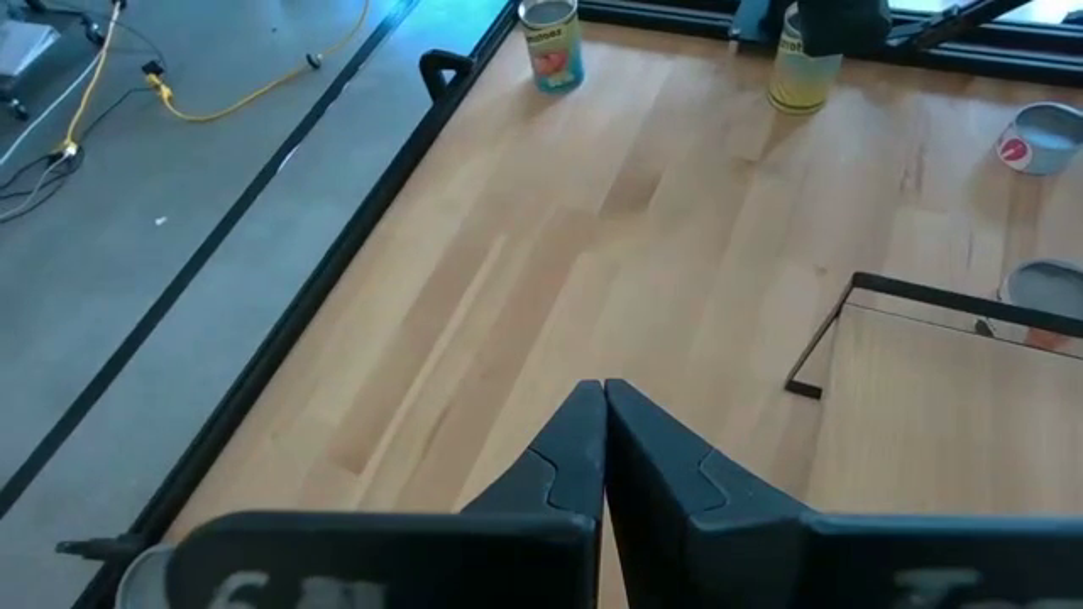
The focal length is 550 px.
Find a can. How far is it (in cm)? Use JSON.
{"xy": [562, 44], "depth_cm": 65.2}
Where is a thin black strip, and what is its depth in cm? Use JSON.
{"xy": [156, 315], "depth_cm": 174.3}
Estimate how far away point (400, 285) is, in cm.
59.4
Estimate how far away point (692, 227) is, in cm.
57.3
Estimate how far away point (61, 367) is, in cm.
170.6
